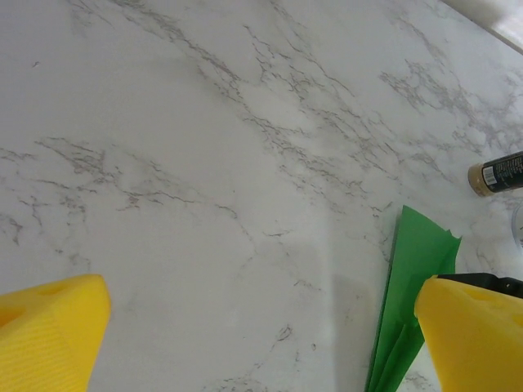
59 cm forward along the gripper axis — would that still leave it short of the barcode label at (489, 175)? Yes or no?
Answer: No
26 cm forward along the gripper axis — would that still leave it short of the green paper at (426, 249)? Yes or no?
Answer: No
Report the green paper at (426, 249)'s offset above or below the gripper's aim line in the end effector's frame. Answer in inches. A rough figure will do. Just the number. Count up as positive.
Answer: -5
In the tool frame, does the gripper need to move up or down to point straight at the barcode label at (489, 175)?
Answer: down
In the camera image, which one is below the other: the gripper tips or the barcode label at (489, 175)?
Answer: The gripper tips
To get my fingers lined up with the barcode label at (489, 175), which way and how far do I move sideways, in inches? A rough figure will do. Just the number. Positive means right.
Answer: 10
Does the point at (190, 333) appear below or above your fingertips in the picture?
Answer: Below
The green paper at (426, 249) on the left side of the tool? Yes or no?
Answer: No
